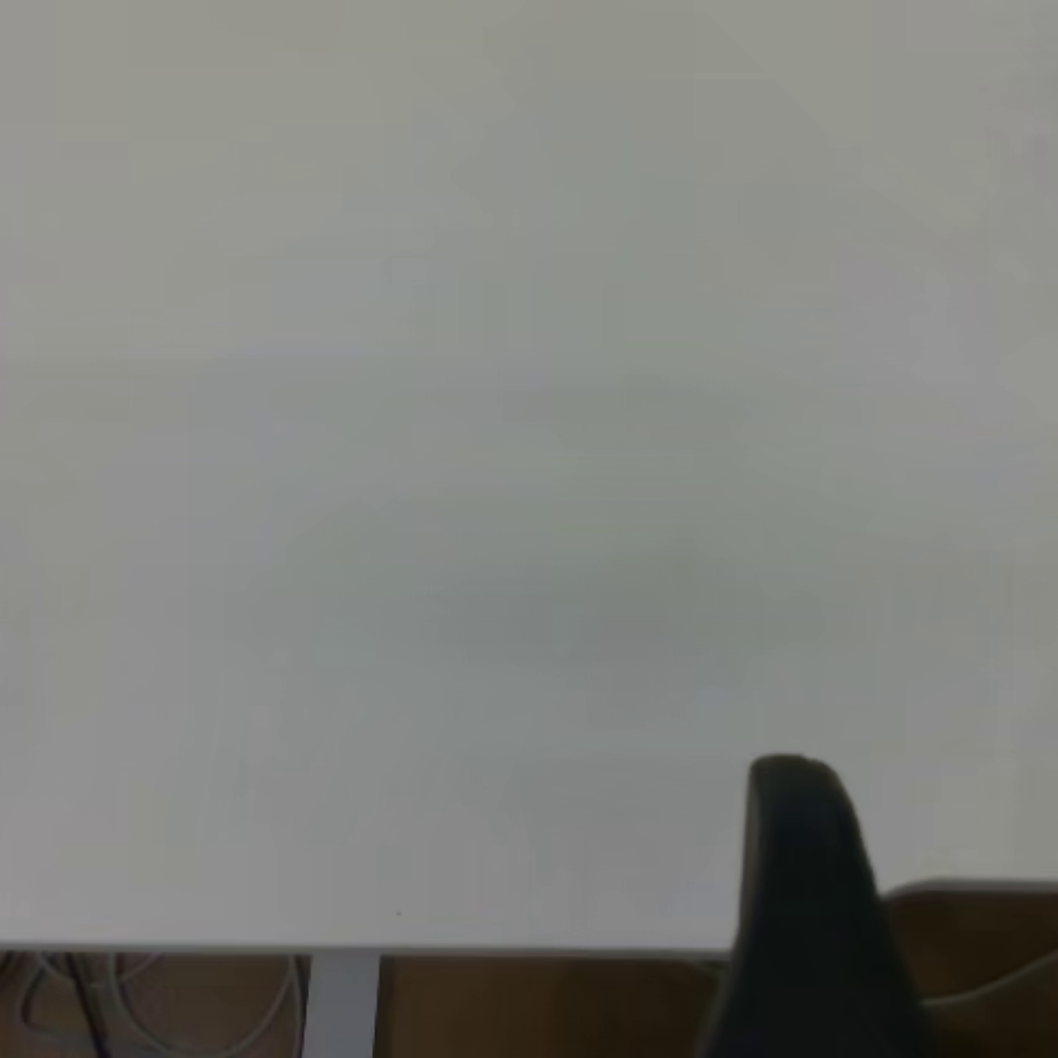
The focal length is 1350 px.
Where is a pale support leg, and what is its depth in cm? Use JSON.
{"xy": [349, 1023], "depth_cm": 122.2}
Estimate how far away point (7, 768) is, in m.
0.476
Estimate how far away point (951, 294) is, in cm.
55.8
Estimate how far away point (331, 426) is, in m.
0.534
